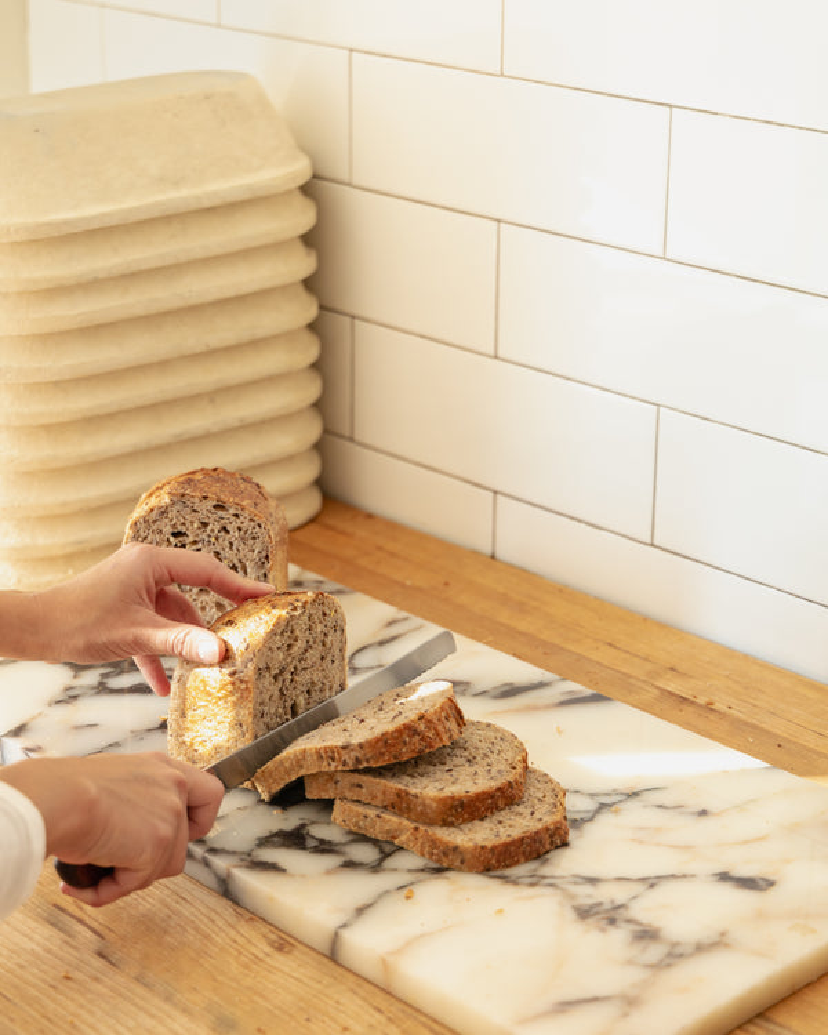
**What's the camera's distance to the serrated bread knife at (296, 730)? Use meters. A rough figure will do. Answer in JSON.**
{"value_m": 1.5}

